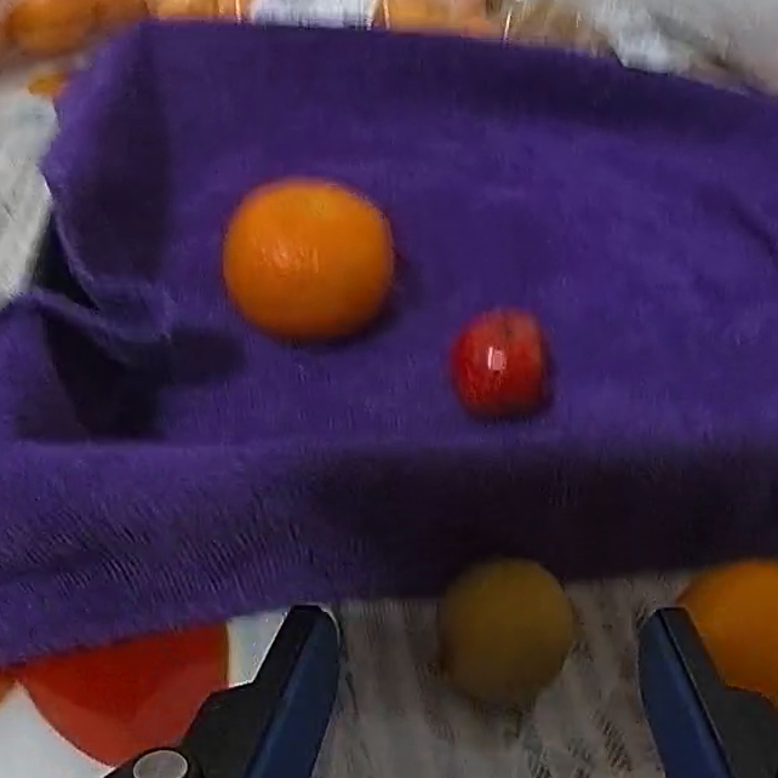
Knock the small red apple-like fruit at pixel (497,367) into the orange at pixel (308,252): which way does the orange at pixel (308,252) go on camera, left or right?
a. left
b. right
a
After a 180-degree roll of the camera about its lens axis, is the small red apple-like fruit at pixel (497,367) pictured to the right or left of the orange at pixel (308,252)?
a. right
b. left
b
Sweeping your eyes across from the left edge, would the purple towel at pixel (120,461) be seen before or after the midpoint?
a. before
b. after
a
